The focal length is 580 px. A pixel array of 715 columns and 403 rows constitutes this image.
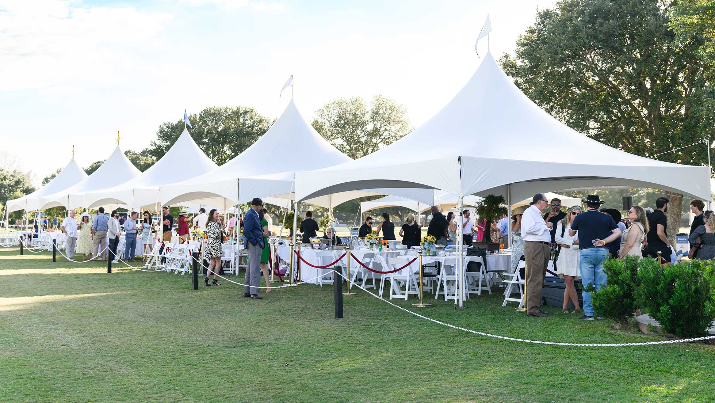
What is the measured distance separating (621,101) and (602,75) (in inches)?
57.1

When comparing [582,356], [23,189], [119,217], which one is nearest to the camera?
[582,356]

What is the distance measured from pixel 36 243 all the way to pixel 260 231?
21.1 metres

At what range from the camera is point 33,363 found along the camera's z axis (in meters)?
5.25

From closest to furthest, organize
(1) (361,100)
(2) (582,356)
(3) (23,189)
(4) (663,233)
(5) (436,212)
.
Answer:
(2) (582,356)
(4) (663,233)
(5) (436,212)
(1) (361,100)
(3) (23,189)

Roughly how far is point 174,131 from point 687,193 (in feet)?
134

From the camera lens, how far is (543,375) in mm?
4766

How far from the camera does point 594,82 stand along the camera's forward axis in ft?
68.1

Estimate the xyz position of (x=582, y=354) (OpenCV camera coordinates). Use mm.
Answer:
(2118, 1443, 5449)

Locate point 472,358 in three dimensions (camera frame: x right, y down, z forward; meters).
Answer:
(1.07, 1.46, 5.38)

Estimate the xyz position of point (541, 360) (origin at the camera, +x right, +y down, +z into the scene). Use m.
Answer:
(1.67, 1.45, 5.24)

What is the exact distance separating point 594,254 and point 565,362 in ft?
7.57

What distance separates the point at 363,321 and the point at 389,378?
2668mm

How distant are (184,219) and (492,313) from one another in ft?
34.3

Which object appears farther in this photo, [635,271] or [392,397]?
[635,271]

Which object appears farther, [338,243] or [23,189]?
[23,189]

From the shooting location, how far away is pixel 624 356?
210 inches

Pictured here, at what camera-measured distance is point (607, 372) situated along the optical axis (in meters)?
4.84

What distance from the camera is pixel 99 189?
933 inches

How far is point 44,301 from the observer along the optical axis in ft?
30.3

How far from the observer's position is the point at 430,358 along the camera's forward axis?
212 inches

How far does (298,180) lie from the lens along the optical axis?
35.7 feet

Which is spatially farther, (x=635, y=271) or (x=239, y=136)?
(x=239, y=136)
